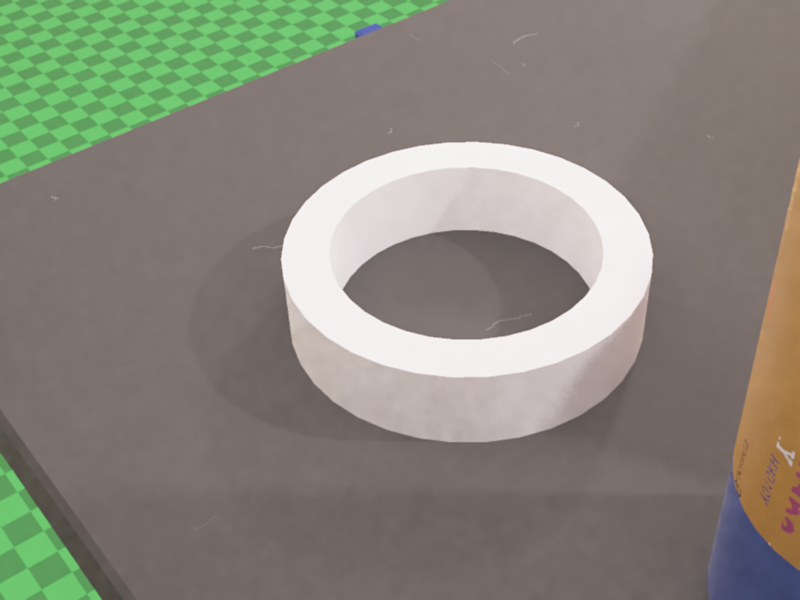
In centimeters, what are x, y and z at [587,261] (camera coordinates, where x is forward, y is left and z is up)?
(35.0, -5.5, 1.1)

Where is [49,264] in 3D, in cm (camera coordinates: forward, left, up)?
(37.0, 10.9, 1.1)

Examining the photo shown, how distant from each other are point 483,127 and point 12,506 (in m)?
1.205

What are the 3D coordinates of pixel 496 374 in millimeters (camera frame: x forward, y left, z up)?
(294, -24, -18)

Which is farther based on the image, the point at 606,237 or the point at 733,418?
the point at 606,237

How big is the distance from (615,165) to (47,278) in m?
0.187

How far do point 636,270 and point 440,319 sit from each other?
5.9 centimetres

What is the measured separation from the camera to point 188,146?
41.6 cm

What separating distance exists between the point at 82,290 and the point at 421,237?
10.5cm

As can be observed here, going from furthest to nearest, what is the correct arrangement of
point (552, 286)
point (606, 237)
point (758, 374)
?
point (552, 286) → point (606, 237) → point (758, 374)

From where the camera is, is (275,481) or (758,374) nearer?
(758,374)

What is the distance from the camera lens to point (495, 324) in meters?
0.342

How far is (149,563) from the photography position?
0.932ft

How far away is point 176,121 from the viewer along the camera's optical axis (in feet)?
1.407

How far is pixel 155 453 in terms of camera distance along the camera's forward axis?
1.018 ft

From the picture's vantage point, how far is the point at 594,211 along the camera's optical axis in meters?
0.341

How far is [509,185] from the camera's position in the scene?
0.361 meters

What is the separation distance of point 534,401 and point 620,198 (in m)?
0.076

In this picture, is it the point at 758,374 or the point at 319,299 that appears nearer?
the point at 758,374

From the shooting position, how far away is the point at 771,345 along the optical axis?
216 mm

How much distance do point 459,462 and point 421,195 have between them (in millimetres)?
95

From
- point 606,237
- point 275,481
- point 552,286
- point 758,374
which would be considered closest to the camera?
point 758,374

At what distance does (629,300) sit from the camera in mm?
312
